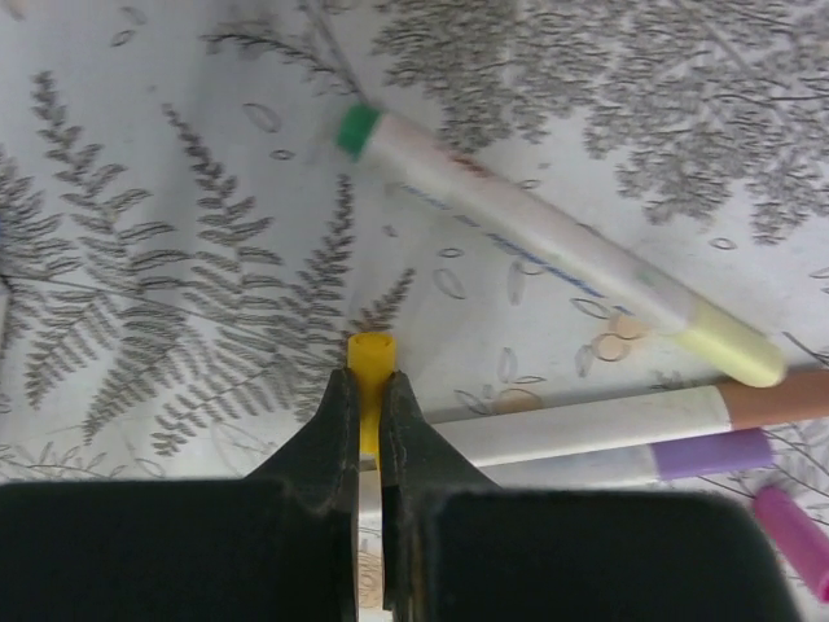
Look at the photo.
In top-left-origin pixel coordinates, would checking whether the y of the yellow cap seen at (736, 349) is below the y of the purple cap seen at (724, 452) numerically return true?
yes

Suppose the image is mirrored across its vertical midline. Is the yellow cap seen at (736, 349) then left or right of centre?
left

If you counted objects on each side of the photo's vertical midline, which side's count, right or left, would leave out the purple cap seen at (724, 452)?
left

